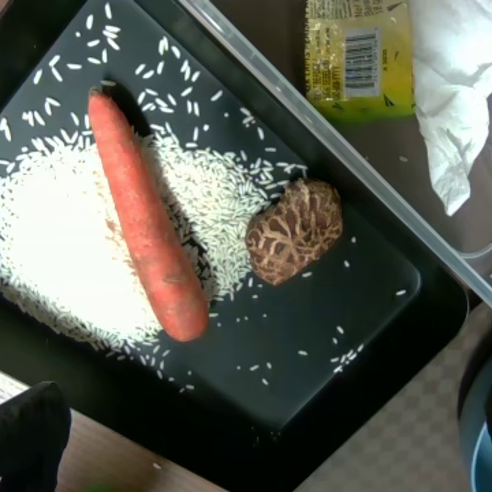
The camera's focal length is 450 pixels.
fingertip-to-carrot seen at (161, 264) lateral offset ... left: 2.3 inches
the black tray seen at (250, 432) lateral side vs the fingertips ... left
the black tray forward offset from the jaw tips along the approach axis ... 5.9 inches
